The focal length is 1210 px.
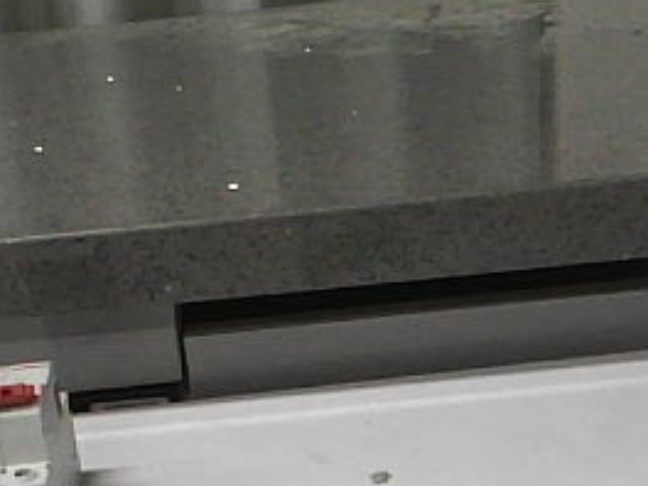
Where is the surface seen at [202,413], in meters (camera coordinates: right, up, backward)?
(-0.059, -0.083, -0.583)

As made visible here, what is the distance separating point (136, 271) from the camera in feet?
1.837

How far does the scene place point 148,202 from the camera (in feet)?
1.942

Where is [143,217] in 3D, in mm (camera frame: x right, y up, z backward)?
(-85, 12, -568)

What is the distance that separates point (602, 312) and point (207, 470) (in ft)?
0.701

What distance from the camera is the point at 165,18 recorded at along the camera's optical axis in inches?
44.07

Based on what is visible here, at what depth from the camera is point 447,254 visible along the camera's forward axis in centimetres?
57.2

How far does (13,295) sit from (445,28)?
51.0cm

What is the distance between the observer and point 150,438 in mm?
563

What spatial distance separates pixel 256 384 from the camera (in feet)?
1.975

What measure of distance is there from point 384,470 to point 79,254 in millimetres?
171

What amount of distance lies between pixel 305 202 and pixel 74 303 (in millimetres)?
119

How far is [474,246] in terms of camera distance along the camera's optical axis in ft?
1.874

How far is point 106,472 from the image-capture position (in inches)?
21.13

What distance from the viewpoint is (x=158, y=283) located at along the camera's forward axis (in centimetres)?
56.3

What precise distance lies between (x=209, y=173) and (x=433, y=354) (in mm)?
149

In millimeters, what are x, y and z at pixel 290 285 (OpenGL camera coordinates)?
(-16, -20, -568)
